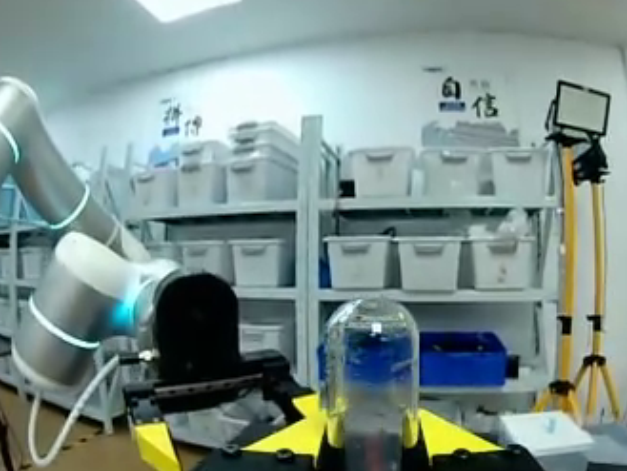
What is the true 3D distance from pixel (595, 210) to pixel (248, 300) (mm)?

2041

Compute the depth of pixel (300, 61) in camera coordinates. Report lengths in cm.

262.3

